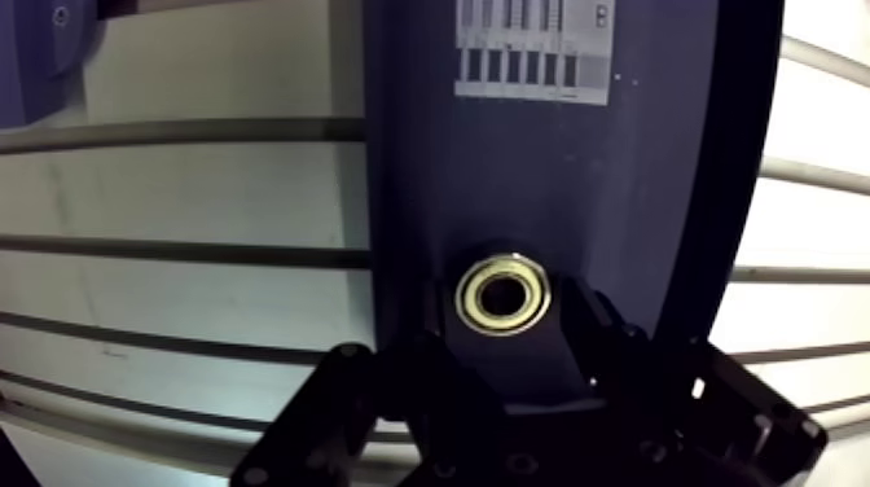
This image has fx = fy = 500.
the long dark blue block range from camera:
16.1 centimetres
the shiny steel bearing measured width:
3.3 centimetres
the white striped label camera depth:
14.3 centimetres
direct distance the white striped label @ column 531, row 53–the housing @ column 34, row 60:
17.4 centimetres
